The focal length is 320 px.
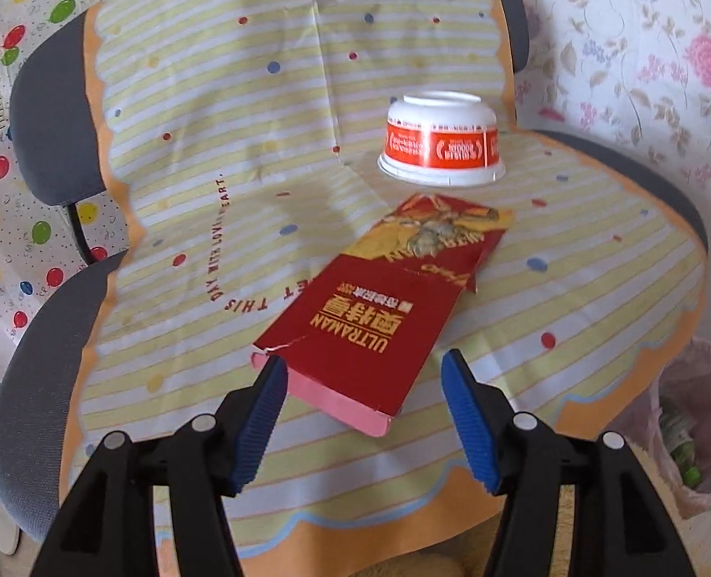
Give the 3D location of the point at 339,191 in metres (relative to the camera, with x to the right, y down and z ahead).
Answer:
(-0.016, -0.092, 0.294)

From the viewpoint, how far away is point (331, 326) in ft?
0.489

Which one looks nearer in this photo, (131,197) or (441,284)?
(441,284)

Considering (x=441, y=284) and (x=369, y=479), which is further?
(x=441, y=284)

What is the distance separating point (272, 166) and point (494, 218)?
0.256m

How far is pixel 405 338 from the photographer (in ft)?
0.455

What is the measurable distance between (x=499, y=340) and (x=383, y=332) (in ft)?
0.204

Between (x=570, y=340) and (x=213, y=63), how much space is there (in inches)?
15.41

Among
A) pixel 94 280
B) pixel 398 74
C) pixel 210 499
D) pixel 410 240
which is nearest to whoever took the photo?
pixel 210 499

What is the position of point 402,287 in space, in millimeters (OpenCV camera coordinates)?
(24, -1, 163)

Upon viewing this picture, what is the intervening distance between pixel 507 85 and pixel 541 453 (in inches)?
19.36

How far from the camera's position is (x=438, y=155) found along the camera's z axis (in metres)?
0.266

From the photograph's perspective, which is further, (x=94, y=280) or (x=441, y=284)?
(x=94, y=280)

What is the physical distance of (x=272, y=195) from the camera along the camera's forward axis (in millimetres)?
320

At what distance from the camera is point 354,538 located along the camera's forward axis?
0.102 metres

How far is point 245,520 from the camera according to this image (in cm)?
10.6

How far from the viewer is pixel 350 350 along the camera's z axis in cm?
13.8

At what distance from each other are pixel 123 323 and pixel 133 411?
94mm

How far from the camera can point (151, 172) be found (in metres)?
0.299

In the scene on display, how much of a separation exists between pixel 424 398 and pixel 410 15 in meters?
0.425

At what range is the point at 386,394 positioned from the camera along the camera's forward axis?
120 millimetres

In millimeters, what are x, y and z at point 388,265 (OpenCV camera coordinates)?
(18, -13, 178)

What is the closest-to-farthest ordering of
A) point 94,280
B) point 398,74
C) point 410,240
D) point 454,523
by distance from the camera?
1. point 454,523
2. point 410,240
3. point 94,280
4. point 398,74
